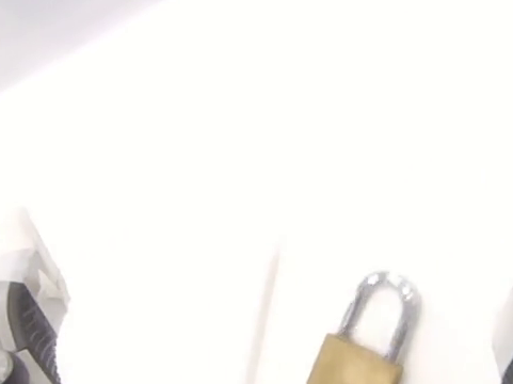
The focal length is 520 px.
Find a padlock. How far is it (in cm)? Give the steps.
Position in the image: (352, 379)
Endpoints: (333, 333), (400, 359)
Span in the image = sqrt((400 - 333)**2 + (359 - 333)**2) = 72 px
True span ~ 3.9 cm
Distance from the camera = focal length * true span / span in the image = 520 * 3.9 / 72 = 28.2 cm
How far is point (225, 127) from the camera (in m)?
0.383
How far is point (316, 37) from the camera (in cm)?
36.2
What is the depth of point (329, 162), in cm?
32.2
